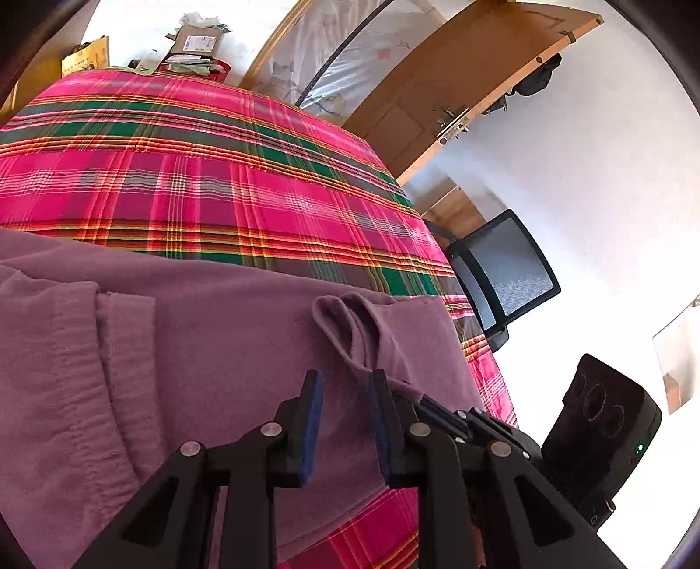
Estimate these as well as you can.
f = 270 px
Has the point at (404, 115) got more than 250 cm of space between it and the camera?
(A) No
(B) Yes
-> A
